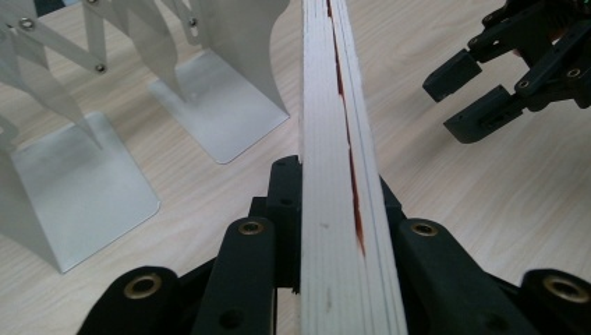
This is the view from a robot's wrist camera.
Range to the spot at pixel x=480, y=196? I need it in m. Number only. 0.263
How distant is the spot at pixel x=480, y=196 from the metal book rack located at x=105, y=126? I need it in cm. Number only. 35.6
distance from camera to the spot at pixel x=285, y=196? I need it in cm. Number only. 8.7
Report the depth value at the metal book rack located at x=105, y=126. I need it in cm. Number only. 29.4
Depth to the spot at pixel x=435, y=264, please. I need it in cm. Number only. 6.2
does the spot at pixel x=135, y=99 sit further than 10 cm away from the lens yes
